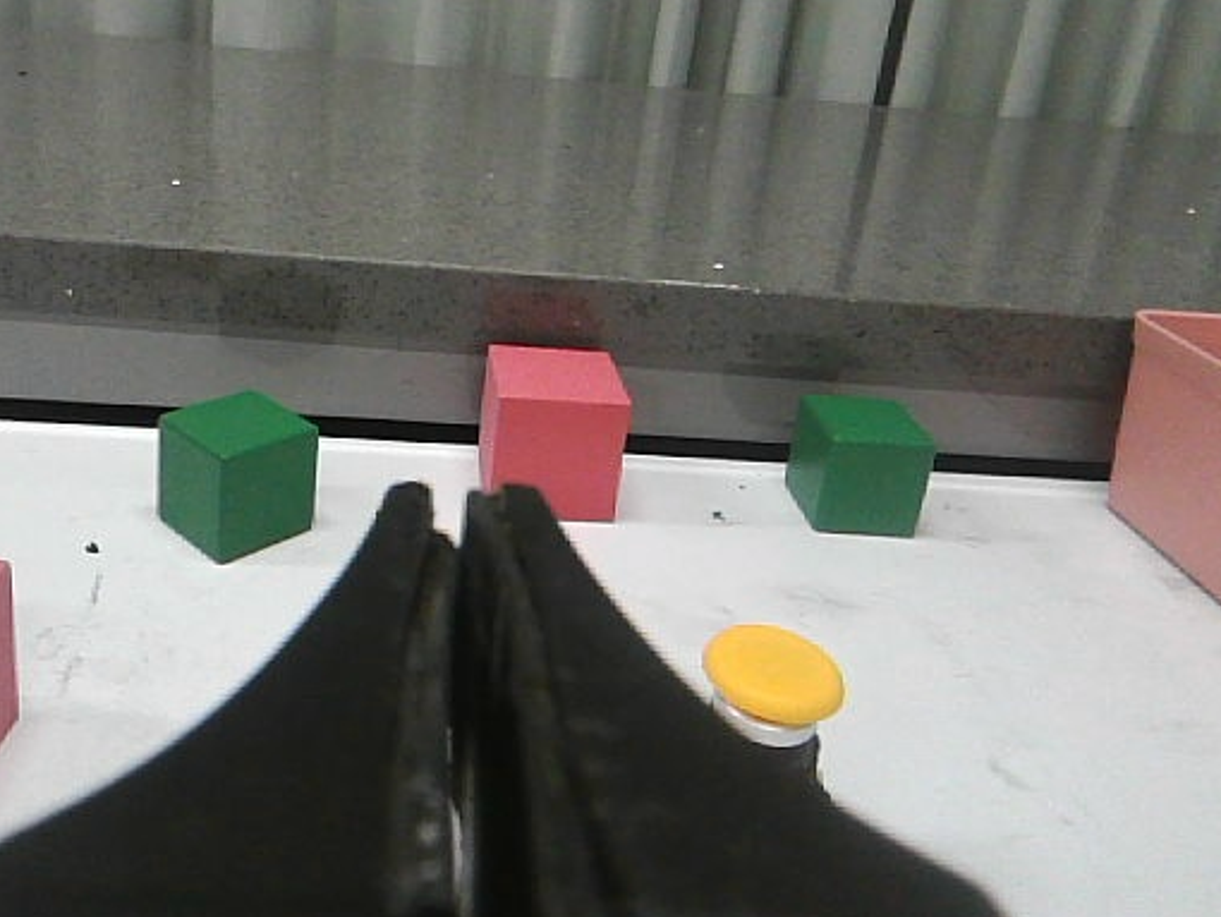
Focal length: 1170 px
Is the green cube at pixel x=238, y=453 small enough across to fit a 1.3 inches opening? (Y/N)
N
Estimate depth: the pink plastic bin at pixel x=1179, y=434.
~21 inches
